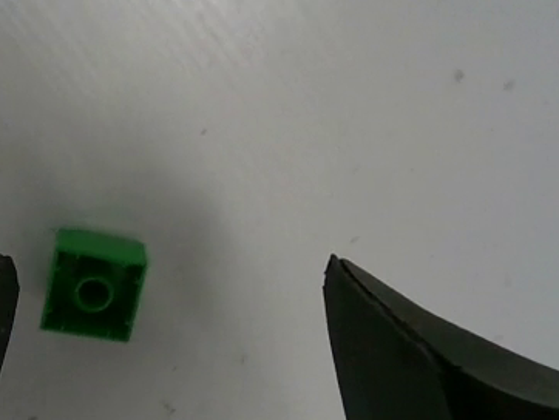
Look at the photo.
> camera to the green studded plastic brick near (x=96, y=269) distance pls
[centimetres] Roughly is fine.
~21 centimetres.
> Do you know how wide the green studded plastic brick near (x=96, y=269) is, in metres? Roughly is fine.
~0.03 metres.
